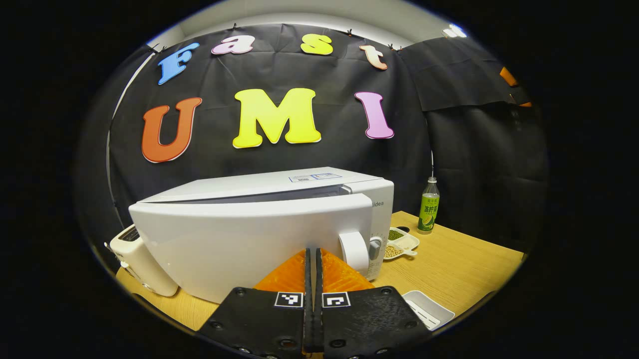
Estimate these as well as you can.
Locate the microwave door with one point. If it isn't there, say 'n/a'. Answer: 239,244
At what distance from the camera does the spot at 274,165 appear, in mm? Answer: approximately 568 mm
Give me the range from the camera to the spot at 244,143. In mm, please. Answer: approximately 519 mm
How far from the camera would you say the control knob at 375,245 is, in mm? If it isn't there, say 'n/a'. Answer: approximately 199 mm
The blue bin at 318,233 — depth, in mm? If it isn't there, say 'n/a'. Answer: n/a
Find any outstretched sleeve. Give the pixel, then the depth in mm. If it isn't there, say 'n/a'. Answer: n/a
